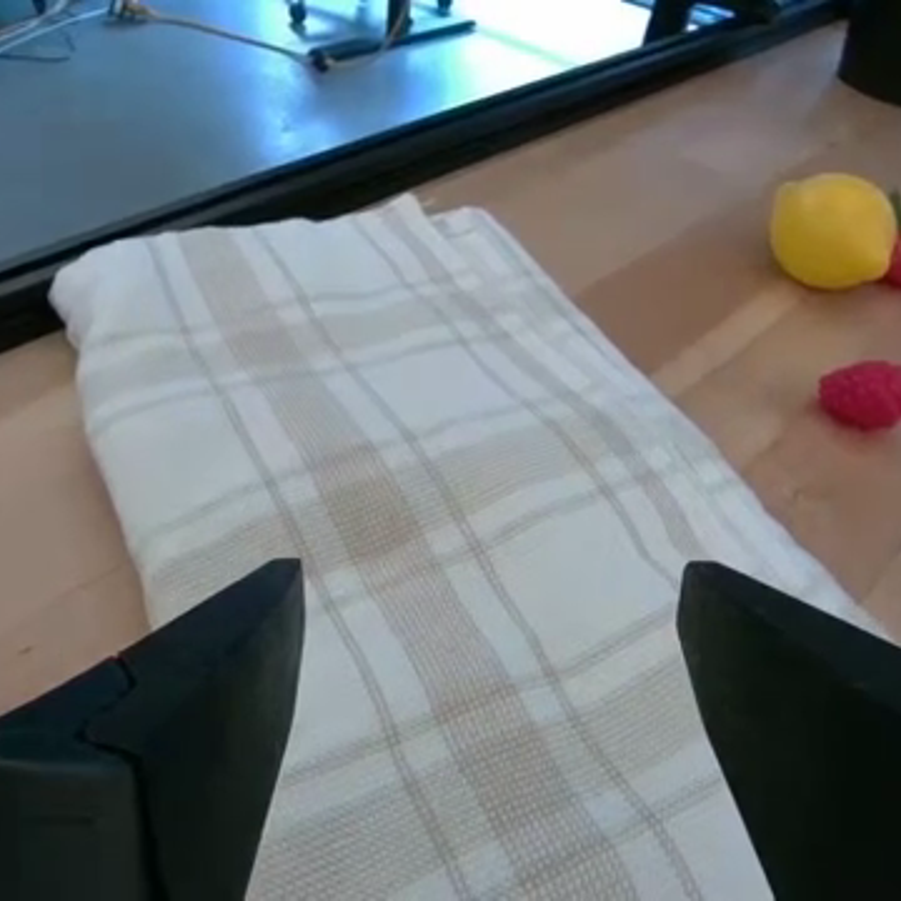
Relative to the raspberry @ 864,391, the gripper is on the left.
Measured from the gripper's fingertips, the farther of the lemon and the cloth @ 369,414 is the lemon.
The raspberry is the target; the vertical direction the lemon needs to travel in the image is down.
